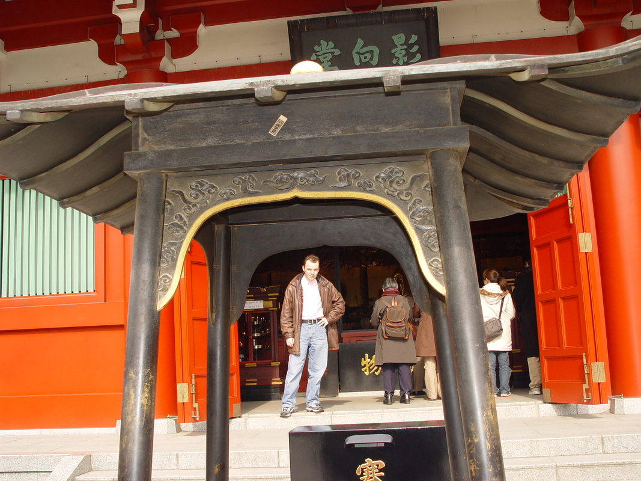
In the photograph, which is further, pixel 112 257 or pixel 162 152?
pixel 112 257

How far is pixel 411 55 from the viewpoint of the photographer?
5.70 meters

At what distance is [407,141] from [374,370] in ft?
21.4

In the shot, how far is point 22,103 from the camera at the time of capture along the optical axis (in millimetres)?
2051

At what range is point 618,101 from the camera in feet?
6.88

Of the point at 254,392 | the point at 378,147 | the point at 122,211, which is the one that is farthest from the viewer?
the point at 254,392

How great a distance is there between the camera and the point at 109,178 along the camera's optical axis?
2844 millimetres

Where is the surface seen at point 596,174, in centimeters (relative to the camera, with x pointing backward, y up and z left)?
(-572, 65, -274)

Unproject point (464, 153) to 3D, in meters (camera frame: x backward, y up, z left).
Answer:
(-2.12, 0.32, -0.53)

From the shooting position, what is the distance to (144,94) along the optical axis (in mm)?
2025

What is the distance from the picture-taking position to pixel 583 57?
1867 millimetres

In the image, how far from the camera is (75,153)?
2527mm

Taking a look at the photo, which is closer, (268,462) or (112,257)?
(268,462)

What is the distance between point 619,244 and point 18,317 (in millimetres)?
6198

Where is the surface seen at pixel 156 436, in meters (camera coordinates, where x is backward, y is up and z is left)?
(-5.60, -1.90, 1.59)

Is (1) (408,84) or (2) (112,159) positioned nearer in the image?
(1) (408,84)

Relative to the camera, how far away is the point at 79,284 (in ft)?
20.8

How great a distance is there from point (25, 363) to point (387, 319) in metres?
4.02

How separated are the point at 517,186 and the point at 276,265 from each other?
26.9ft

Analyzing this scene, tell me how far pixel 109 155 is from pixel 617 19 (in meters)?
5.30

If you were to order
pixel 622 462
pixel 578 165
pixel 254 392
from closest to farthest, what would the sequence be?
pixel 578 165, pixel 622 462, pixel 254 392

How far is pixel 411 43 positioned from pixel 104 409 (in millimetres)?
4830

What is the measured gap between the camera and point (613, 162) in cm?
564
